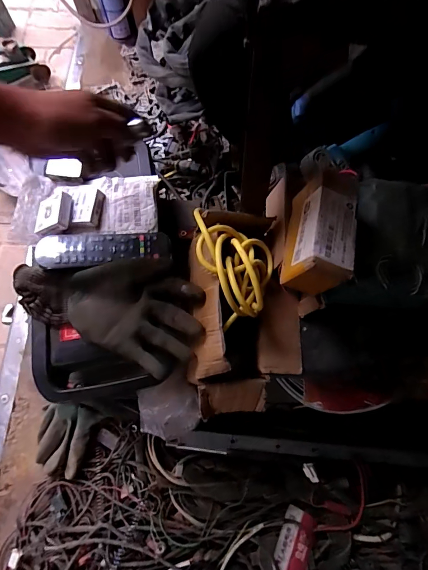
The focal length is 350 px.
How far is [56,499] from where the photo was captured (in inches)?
23.65

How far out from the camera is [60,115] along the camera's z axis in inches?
12.14

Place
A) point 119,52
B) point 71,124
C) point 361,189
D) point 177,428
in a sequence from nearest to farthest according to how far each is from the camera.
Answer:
point 71,124, point 361,189, point 177,428, point 119,52

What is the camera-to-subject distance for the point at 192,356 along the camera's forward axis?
390 mm

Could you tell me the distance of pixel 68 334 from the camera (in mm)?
431

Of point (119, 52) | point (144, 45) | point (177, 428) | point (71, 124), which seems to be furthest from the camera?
point (119, 52)

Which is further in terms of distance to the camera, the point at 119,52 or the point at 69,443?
the point at 119,52

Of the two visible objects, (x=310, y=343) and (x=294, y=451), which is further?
(x=294, y=451)

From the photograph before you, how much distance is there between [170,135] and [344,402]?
0.635 metres

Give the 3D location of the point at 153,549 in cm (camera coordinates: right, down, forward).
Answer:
(-9.0, 39.6, 55.7)

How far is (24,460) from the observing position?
61.6 centimetres

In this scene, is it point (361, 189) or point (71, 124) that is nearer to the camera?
point (71, 124)

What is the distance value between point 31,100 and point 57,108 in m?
0.021

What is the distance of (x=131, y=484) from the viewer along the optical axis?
599mm

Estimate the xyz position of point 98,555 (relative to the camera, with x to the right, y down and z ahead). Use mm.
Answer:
(-173, 408, 565)

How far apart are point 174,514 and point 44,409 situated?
0.932 feet

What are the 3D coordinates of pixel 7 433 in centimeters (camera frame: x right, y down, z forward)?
(-34.8, 25.1, 63.1)

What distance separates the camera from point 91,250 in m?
0.433

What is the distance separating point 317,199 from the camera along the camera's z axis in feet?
1.108

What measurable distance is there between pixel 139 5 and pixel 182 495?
99.7 centimetres

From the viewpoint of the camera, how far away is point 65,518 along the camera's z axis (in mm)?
593

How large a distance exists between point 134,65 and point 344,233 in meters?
0.794

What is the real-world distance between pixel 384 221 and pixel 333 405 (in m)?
0.296
